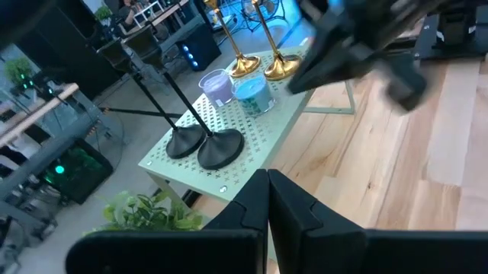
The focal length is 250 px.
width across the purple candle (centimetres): 4.7
